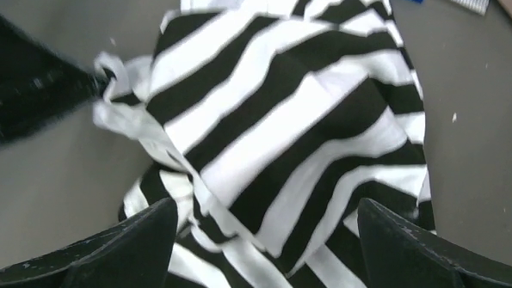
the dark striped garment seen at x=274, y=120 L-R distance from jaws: right 0.3 centimetres
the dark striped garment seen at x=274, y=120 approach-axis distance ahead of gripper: 2.8 centimetres
